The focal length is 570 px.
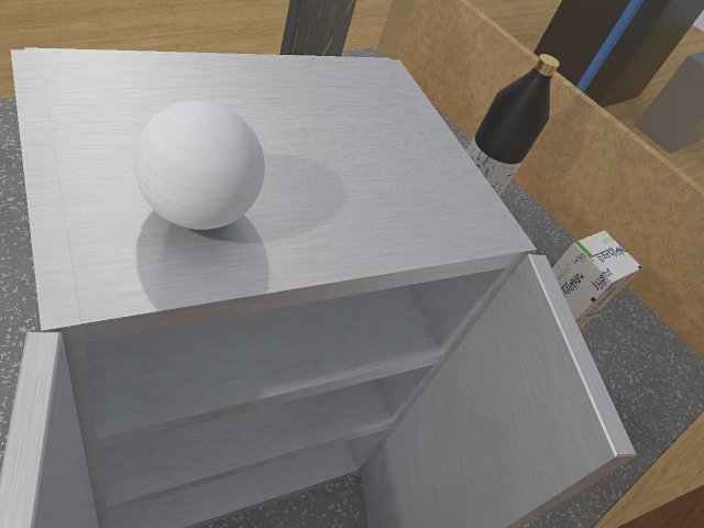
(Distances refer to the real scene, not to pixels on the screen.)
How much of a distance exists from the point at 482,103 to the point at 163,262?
112.1cm

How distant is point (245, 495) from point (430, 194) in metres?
0.404

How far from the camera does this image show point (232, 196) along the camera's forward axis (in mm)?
284

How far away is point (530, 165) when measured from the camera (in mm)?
1239

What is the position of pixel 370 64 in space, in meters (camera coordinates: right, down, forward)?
(0.015, -0.168, 0.484)

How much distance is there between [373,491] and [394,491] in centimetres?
6.4

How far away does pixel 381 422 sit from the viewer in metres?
0.565

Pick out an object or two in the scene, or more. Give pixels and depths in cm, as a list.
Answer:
- ball [199,165]: 27.1 cm
- bottle [513,124]: 85.1 cm

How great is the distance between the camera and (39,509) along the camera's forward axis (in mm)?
218

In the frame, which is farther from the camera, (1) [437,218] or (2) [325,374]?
(2) [325,374]

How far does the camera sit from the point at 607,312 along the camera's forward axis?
977 mm

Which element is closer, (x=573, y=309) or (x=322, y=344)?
(x=322, y=344)

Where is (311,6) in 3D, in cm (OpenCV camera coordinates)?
(-4.1, -26.3, 58.4)

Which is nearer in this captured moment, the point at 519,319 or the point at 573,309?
the point at 519,319

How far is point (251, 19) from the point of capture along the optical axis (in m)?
2.691

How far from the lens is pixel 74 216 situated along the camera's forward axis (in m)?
0.302

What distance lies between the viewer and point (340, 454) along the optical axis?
0.671 m

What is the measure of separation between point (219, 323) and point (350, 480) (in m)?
0.329
